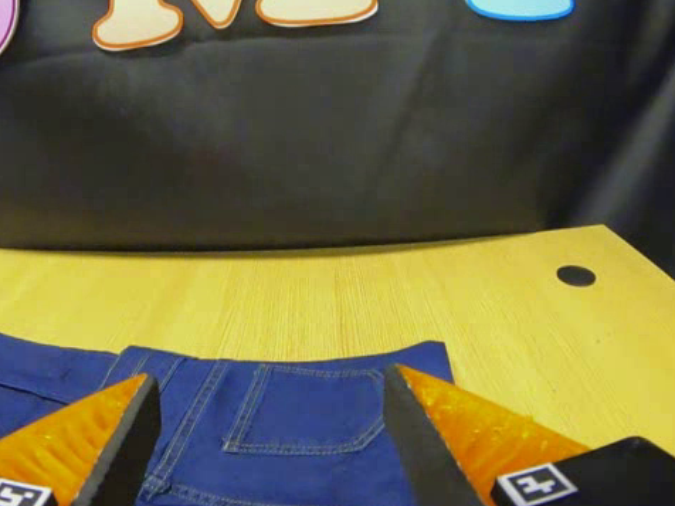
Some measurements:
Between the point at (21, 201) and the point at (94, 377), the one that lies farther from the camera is the point at (21, 201).
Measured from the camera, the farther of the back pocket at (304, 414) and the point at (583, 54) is the point at (583, 54).
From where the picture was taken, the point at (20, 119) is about 51.2 centimeters away.
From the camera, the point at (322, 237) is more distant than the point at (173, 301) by 10.8 centimeters.
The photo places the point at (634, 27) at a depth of 52.6 centimeters.
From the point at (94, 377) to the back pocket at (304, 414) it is 20.9 centimeters.
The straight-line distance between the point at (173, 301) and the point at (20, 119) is 37.8 centimeters.
